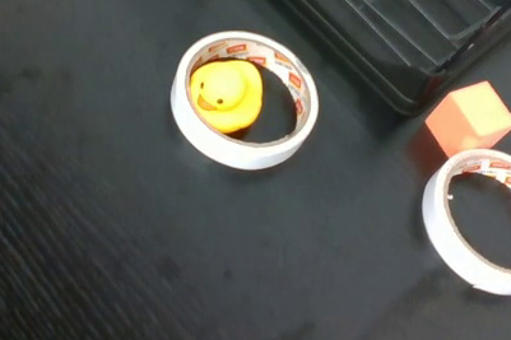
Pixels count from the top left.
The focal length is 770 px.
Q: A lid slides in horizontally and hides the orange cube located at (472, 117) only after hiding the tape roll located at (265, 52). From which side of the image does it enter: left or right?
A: Left
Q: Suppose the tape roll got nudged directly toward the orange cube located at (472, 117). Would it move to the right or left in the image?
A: Right
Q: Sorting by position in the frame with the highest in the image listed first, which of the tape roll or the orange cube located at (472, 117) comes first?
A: The tape roll
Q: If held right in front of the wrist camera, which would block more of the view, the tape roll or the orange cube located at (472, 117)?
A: The tape roll
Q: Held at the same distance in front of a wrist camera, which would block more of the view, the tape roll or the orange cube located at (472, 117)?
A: The tape roll
